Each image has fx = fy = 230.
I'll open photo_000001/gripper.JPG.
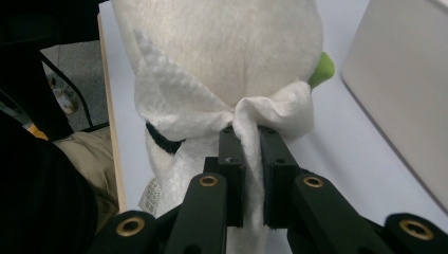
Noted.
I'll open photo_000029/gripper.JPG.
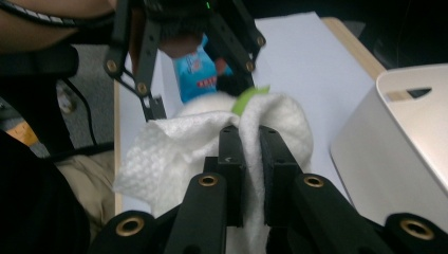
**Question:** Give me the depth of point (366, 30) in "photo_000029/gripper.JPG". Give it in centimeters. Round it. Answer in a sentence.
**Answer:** The camera is separated from point (366, 30) in "photo_000029/gripper.JPG" by 168 cm.

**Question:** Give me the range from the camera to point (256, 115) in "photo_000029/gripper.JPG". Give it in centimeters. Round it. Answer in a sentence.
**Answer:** Point (256, 115) in "photo_000029/gripper.JPG" is at a depth of 10 cm.

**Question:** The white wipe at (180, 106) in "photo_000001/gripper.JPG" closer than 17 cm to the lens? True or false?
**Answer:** True

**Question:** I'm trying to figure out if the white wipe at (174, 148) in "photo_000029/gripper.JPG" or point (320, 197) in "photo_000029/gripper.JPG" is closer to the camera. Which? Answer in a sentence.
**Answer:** Between point (320, 197) in "photo_000029/gripper.JPG" and the white wipe at (174, 148) in "photo_000029/gripper.JPG", the nearer to the camera turns out to be point (320, 197) in "photo_000029/gripper.JPG".

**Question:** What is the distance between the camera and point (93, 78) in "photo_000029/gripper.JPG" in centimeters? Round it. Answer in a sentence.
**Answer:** The range from the camera to point (93, 78) in "photo_000029/gripper.JPG" is 139 cm.

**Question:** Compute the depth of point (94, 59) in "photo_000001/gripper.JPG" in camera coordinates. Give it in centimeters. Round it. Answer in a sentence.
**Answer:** Relative to the camera, point (94, 59) in "photo_000001/gripper.JPG" sits at a depth of 147 cm.

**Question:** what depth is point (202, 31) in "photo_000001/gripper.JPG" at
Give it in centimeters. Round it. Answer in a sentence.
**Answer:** The depth of point (202, 31) in "photo_000001/gripper.JPG" is 12 cm.

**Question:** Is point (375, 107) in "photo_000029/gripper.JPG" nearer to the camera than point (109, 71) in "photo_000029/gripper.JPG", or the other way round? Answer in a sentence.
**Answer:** Of point (109, 71) in "photo_000029/gripper.JPG" and point (375, 107) in "photo_000029/gripper.JPG", the one in front from the camera's view is point (109, 71) in "photo_000029/gripper.JPG".

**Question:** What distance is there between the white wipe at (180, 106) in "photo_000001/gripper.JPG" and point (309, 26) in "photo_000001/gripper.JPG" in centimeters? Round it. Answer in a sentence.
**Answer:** Going straight from the white wipe at (180, 106) in "photo_000001/gripper.JPG" to point (309, 26) in "photo_000001/gripper.JPG" covers 8 cm.

